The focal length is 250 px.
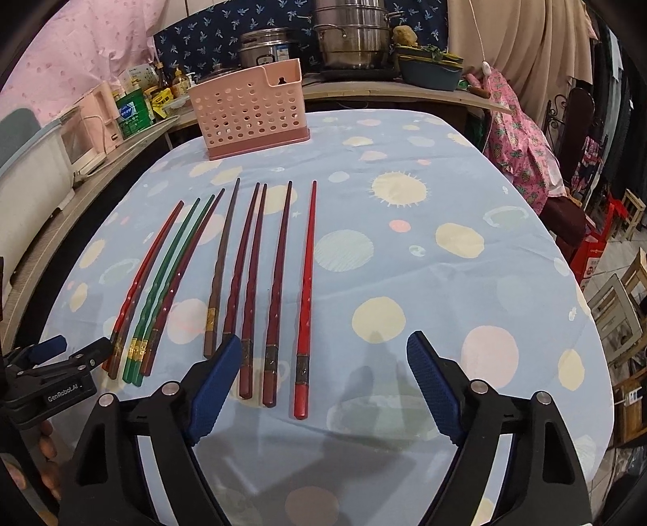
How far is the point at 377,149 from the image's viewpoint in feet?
1.066

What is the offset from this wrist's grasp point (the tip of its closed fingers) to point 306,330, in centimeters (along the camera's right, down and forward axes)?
(-1.3, 0.2, 3.1)

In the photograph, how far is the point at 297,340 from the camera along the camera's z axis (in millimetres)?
161

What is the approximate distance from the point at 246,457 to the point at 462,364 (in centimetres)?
14.4

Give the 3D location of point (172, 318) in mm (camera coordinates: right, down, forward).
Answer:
(-128, 39, 180)

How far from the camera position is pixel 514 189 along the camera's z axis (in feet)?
0.808

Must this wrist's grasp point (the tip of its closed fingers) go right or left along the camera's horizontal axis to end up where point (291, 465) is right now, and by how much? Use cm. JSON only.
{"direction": "left", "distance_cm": 2.0}

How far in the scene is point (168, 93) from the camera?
2.332 feet

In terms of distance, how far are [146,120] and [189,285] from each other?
827 millimetres

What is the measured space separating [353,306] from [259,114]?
13.54 inches

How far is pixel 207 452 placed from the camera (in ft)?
0.370

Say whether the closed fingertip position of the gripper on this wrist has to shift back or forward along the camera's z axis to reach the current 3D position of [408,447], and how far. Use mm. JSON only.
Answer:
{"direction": "back", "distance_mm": 21}

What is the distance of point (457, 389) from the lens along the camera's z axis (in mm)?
68

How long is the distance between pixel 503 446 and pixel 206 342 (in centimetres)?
21.0

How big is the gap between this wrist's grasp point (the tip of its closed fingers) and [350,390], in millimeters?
36

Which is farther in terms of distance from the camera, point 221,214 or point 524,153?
point 524,153

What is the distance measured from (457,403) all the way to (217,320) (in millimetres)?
166

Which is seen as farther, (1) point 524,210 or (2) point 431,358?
(1) point 524,210

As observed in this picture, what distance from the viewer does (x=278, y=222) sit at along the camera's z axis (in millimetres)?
240

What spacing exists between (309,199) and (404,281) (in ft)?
0.449

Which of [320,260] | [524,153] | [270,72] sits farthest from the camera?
[524,153]

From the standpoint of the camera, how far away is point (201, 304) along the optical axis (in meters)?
0.187

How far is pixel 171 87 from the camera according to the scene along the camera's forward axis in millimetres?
725

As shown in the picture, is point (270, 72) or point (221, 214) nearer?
point (221, 214)

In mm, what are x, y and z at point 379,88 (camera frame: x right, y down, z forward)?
(157, -528, 568)

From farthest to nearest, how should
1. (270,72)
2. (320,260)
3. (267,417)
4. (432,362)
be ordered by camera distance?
(270,72), (320,260), (267,417), (432,362)

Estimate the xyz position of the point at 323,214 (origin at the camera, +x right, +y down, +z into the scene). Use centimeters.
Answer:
(-0.1, -5.6, 23.9)
